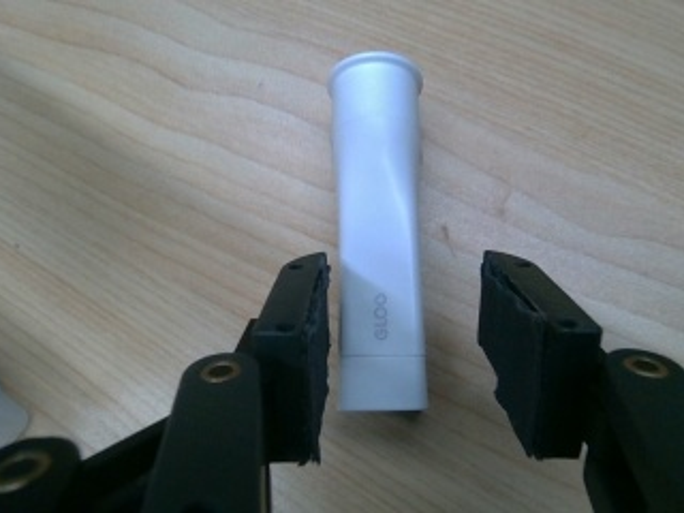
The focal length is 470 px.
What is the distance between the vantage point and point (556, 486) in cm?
10.9

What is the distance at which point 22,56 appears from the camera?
0.16m

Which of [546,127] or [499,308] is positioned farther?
[546,127]

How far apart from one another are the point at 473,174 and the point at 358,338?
6.4 centimetres

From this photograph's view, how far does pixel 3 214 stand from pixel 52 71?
51 mm

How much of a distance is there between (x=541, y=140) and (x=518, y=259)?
6.2cm

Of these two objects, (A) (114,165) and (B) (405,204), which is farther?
(A) (114,165)

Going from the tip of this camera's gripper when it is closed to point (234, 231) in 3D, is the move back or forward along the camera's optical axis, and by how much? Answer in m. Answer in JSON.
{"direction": "forward", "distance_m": 0.023}

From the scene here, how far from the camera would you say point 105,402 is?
12.3 cm

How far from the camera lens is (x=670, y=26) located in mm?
146

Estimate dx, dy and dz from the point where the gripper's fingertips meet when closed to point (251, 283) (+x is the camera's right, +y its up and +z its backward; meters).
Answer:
(-0.040, 0.001, -0.018)

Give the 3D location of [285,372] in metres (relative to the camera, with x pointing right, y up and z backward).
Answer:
(-0.009, -0.018, -0.072)

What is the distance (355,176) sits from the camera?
0.373 feet

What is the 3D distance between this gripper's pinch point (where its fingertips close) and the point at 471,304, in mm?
24

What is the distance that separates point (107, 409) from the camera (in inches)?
4.82

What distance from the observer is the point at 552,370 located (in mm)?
70

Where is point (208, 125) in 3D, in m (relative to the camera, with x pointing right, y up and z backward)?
(-0.041, 0.041, -0.146)

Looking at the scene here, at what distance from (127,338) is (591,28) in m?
0.17

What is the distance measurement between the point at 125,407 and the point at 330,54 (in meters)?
0.12

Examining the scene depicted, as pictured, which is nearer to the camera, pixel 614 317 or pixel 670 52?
pixel 614 317

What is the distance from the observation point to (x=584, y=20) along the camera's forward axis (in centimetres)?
14.9

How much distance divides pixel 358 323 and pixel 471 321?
3.6cm

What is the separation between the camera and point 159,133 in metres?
0.15

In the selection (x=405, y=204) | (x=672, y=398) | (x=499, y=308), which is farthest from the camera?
(x=405, y=204)

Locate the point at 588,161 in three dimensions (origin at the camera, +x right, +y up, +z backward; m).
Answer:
(0.073, 0.028, -0.134)

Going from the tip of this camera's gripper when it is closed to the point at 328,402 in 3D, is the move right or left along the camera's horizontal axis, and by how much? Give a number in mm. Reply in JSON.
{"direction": "left", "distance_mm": 18}

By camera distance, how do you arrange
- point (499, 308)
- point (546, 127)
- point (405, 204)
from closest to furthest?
1. point (499, 308)
2. point (405, 204)
3. point (546, 127)
